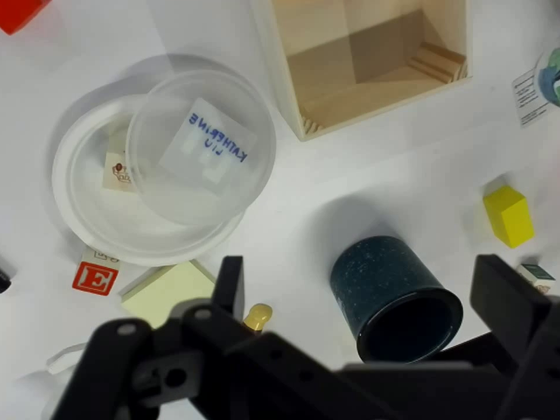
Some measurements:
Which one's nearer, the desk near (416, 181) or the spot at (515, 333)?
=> the spot at (515, 333)
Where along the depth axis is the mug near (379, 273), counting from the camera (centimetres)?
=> 39.8 cm
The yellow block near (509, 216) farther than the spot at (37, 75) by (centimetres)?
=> 15.4 cm
